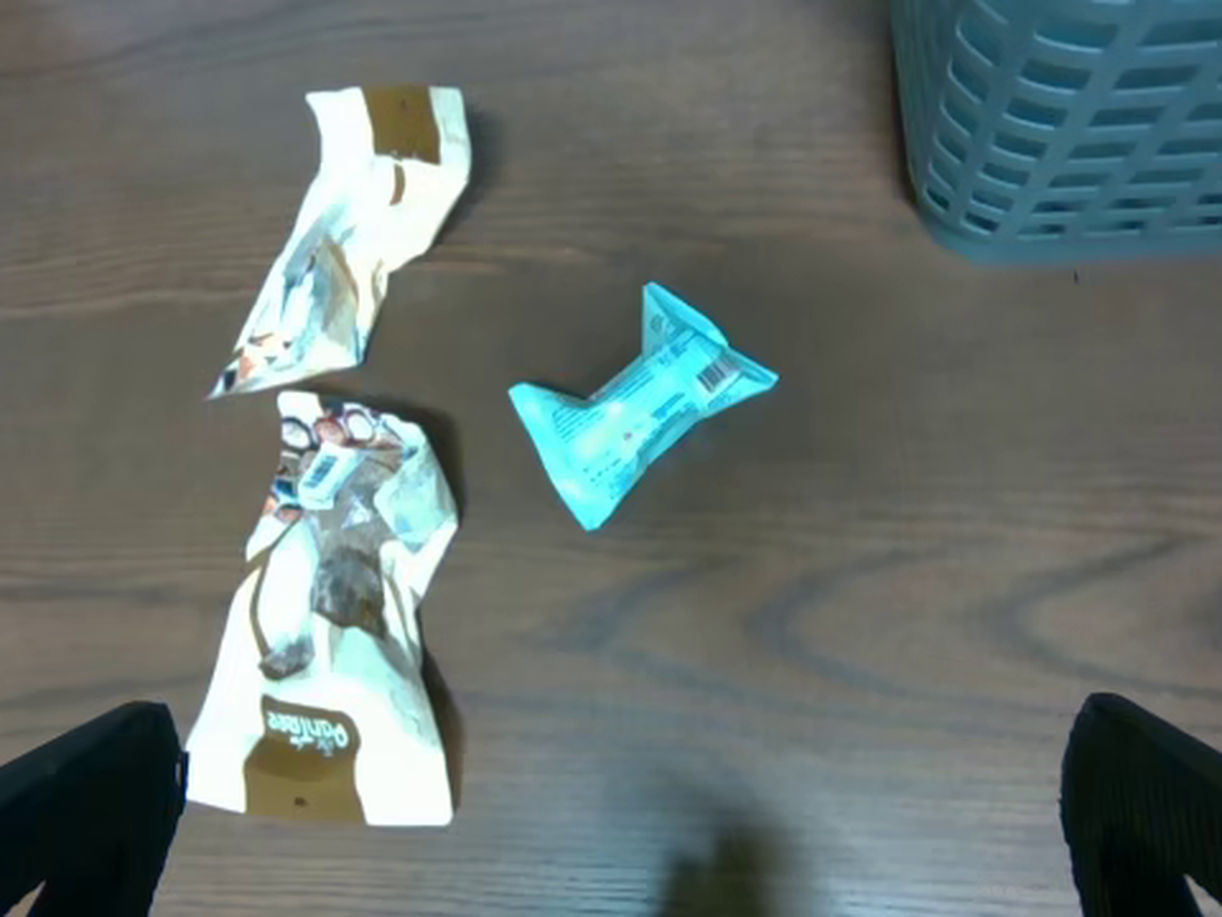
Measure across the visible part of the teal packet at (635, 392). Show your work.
Real size ≈ 11.6 cm
Opposite edges: (546, 465), (716, 327)
Size in pixels = sqrt((716 - 546)^2 + (465 - 327)^2) = 219 px
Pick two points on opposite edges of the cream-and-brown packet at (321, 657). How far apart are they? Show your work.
Real size ≈ 21.8 cm
Opposite edges: (318, 818), (326, 400)
Size in pixels = sqrt((326 - 318)^2 + (818 - 400)^2) = 418 px
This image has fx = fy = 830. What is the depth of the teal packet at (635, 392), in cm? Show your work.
Distance from the camera = focal length * real size / size in pixels = 830 * 11.6 / 219 = 44.0 cm
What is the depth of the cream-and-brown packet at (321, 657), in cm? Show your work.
Distance from the camera = focal length * real size / size in pixels = 830 * 21.8 / 418 = 43.3 cm
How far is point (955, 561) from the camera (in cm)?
40.7
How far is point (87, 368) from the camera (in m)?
0.533
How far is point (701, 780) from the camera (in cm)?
39.7
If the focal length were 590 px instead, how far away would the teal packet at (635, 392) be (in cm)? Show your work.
Distance from the camera = focal length * real size / size in pixels = 590 * 11.6 / 219 = 31.3 cm
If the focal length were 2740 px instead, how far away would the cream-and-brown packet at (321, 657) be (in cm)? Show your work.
Distance from the camera = focal length * real size / size in pixels = 2740 * 21.8 / 418 = 142.9 cm
